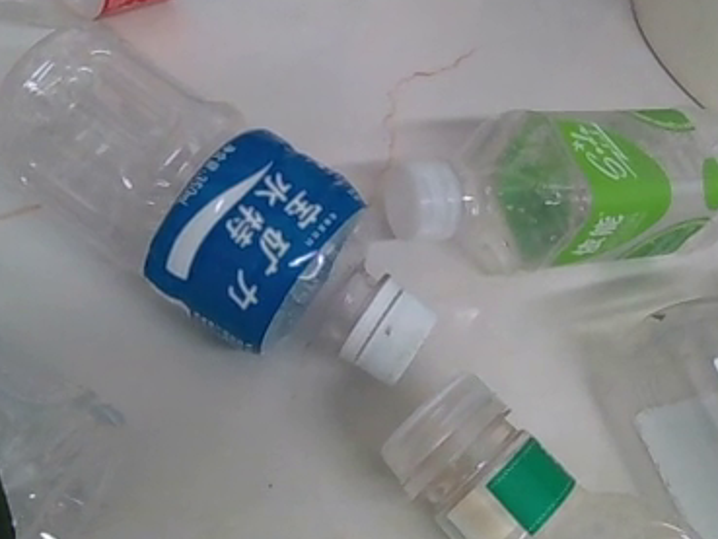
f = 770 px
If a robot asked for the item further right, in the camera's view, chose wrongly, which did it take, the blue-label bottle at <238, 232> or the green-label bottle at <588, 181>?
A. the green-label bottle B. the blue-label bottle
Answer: B
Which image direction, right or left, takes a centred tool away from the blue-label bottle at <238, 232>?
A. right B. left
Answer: A
